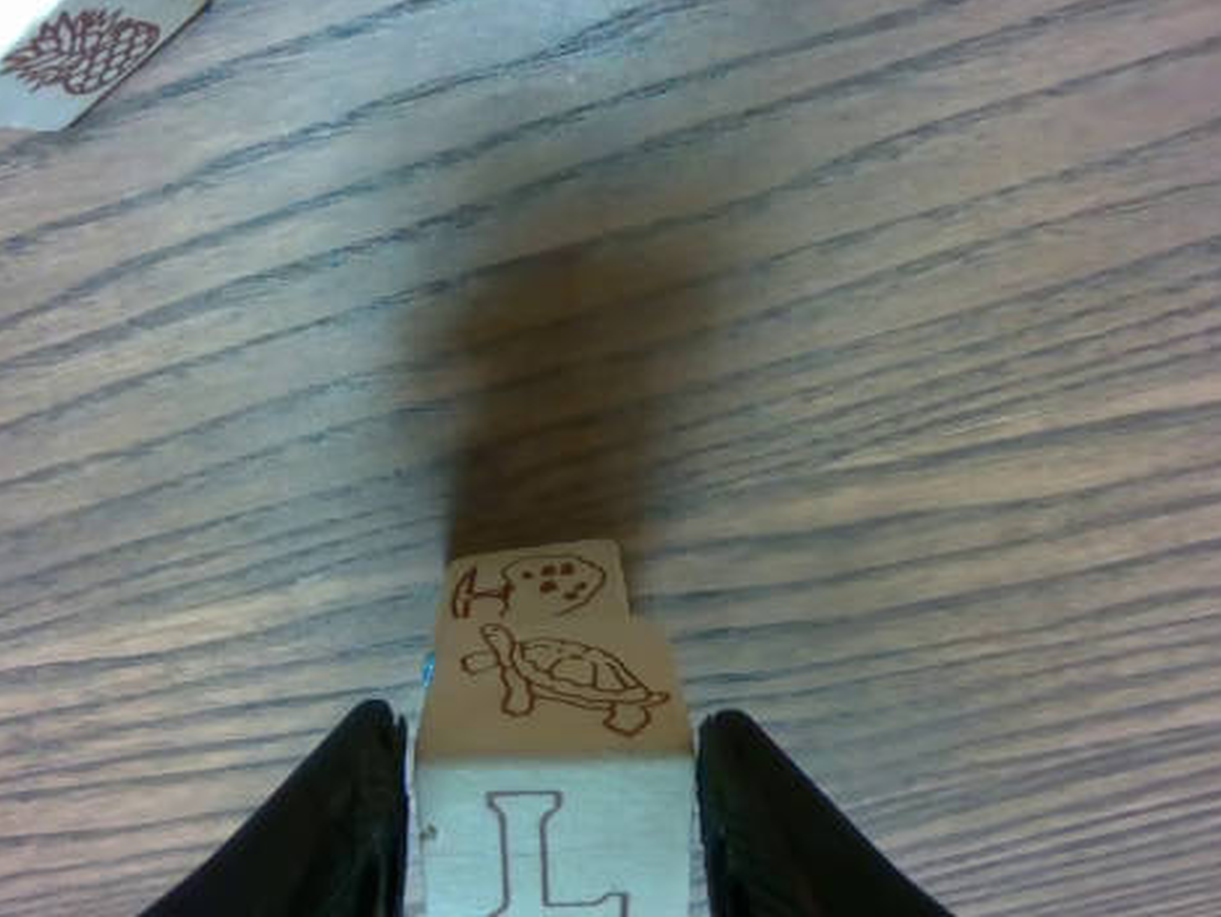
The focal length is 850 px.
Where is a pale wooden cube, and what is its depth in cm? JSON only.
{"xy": [556, 732], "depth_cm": 8.9}
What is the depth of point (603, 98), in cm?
12.7
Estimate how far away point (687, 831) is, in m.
0.087
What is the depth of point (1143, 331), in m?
0.140
